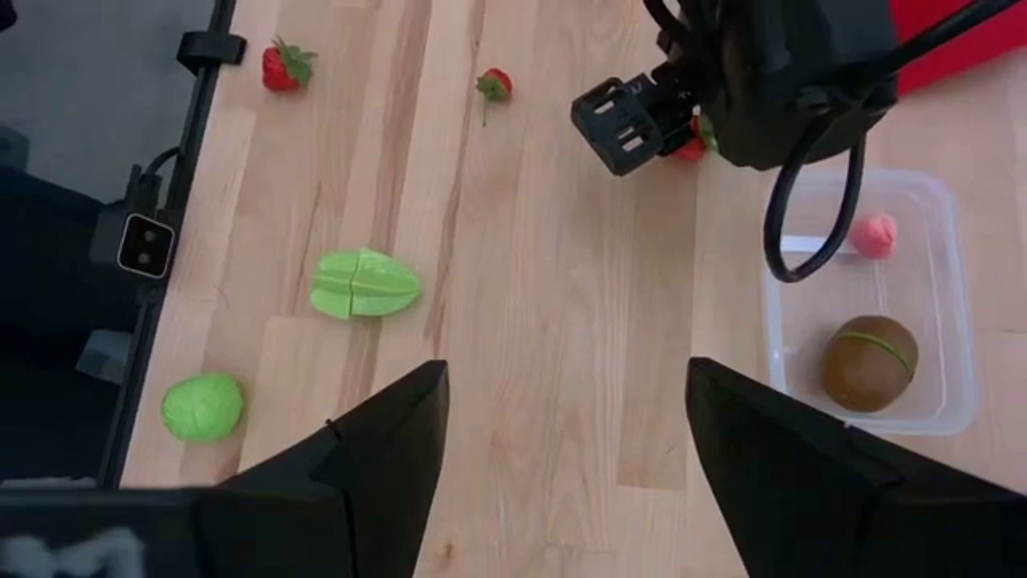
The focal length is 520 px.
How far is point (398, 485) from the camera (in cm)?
7.4
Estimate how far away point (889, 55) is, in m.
0.174
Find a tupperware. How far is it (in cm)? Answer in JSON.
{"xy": [870, 305], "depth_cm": 37.7}
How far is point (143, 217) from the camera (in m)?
0.391
